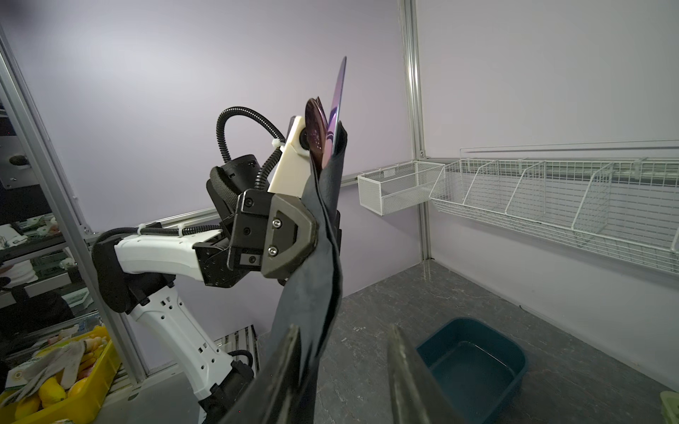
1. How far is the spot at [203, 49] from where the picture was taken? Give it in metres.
Depth: 0.617 metres.
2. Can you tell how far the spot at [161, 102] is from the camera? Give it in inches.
The camera is 23.6 inches from the spot at [161, 102].
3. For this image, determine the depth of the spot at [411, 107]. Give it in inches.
35.3 inches or so.
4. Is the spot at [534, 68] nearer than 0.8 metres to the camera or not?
Yes.
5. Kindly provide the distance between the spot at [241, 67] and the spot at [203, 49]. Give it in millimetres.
That's roughly 95 millimetres.
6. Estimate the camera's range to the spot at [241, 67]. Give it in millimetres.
658 millimetres, roughly.
